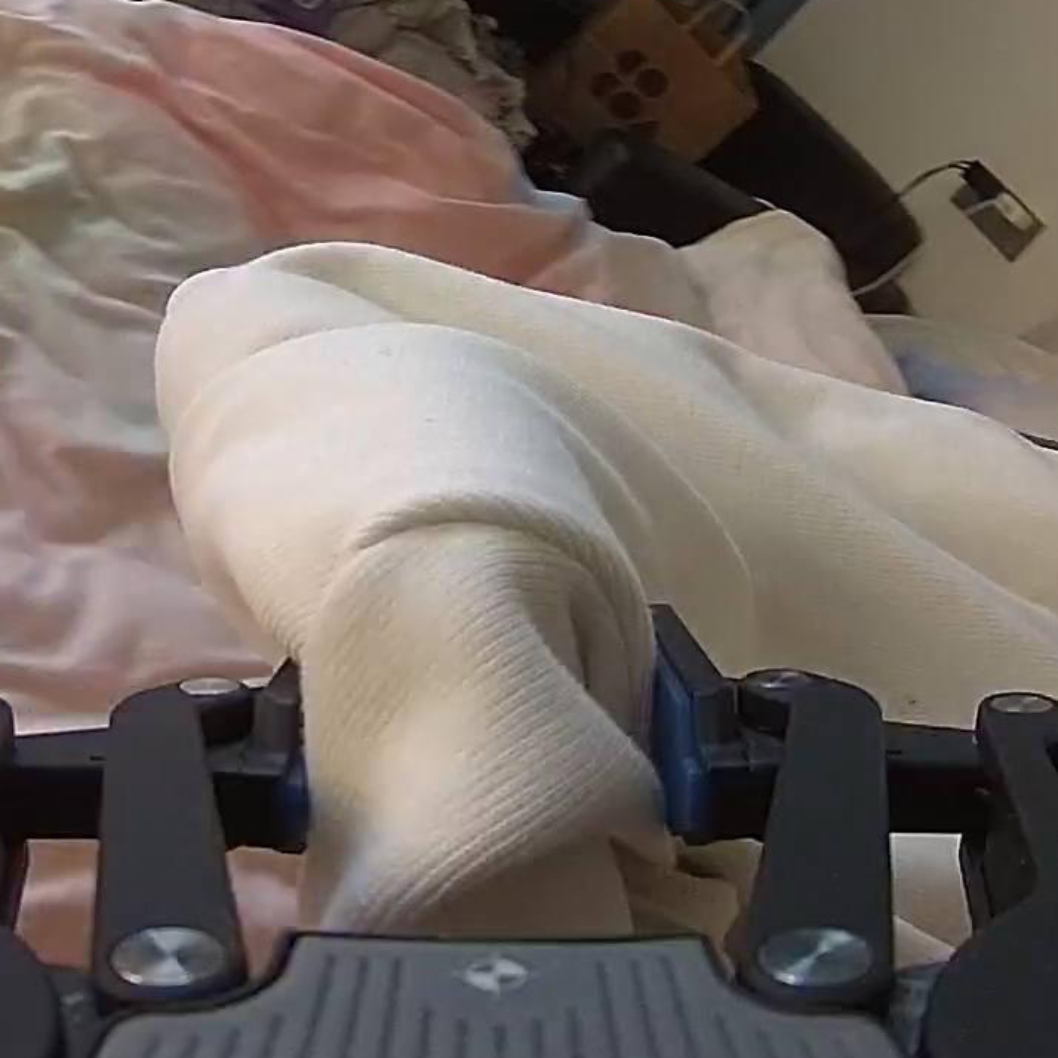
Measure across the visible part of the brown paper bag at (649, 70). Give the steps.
Physical size ≈ 30.0 cm
Opposite edges: (594, 14), (718, 142)
Apparent size = √((718 − 594)² + (142 − 14)²) = 178 px
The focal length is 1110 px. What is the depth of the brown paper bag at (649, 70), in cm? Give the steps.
Distance from the camera = focal length × physical size / apparent size = 1110 × 30.0 / 178 = 187.1 cm
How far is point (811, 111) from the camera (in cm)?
201.3
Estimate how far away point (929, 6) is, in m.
1.92
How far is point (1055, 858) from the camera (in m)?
0.07
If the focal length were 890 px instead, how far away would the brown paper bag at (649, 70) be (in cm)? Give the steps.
Distance from the camera = focal length × physical size / apparent size = 890 × 30.0 / 178 = 150.0 cm
